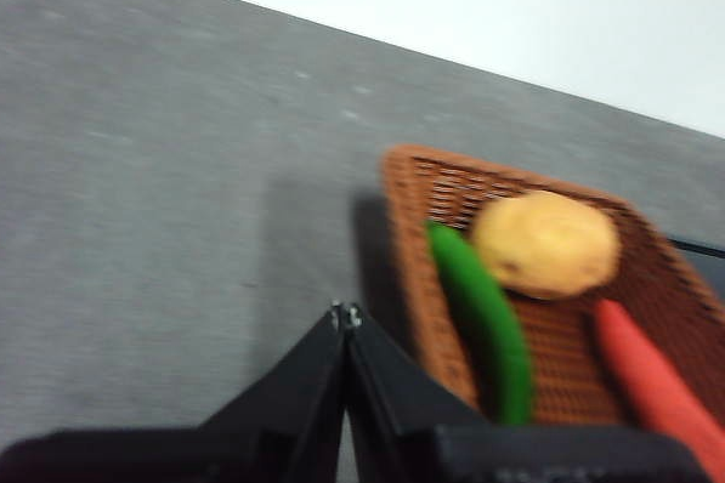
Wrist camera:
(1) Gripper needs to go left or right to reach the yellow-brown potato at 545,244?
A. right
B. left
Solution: A
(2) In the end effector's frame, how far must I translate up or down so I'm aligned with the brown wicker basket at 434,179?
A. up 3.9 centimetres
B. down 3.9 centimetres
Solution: B
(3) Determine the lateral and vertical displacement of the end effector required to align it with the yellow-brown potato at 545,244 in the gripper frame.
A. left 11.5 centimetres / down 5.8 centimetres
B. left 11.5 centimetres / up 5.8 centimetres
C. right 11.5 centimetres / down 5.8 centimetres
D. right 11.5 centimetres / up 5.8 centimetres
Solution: C
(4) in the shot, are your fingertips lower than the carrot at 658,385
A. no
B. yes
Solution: A
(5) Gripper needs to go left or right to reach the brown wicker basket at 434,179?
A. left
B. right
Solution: B
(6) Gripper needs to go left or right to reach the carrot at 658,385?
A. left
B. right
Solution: B
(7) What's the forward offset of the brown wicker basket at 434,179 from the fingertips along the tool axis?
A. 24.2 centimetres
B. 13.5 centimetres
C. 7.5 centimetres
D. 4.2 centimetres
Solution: A
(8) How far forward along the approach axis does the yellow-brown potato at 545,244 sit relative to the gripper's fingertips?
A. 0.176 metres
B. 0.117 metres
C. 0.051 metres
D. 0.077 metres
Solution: A
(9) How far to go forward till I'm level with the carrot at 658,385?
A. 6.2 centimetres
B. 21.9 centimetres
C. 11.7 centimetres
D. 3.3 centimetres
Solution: C
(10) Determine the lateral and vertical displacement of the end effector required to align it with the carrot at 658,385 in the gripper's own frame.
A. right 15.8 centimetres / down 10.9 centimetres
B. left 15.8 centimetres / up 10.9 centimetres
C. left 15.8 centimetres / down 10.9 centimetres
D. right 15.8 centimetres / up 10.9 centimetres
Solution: A
